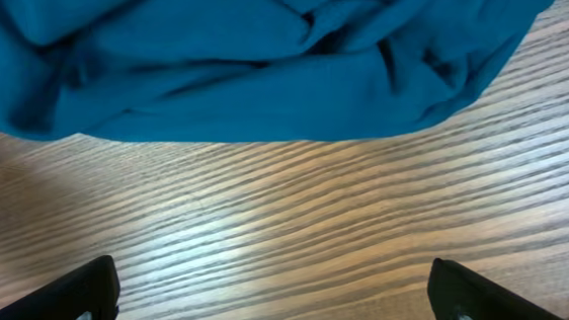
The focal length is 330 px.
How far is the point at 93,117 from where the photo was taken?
18.6 cm

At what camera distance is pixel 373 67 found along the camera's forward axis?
170mm

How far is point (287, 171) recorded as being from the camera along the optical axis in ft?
0.677

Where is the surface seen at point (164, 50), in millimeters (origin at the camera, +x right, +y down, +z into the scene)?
(-63, -58, 171)

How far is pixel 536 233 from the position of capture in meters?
0.215

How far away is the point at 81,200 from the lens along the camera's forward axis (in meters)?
0.221

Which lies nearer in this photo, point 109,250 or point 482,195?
point 482,195

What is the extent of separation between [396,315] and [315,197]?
4.53 inches

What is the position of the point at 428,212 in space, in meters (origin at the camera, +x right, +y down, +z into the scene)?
(0.093, 0.033, 0.212)

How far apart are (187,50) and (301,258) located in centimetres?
15.3

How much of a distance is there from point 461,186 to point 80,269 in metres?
0.203

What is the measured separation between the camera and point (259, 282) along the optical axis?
0.789 ft

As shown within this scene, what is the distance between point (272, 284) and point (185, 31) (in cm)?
17.8

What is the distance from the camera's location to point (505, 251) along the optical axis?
221 mm

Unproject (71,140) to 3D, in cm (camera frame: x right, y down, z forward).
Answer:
(-13.6, -1.3, 20.6)

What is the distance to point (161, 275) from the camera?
243mm

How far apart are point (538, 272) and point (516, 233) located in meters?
0.038

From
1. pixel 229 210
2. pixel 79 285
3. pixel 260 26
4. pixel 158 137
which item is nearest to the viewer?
pixel 79 285

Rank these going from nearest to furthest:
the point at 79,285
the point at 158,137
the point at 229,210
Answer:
the point at 79,285 < the point at 158,137 < the point at 229,210

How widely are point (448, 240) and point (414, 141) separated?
7.6 centimetres

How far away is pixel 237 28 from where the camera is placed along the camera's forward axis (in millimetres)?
166

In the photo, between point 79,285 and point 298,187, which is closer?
point 79,285

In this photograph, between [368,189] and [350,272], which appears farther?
[350,272]
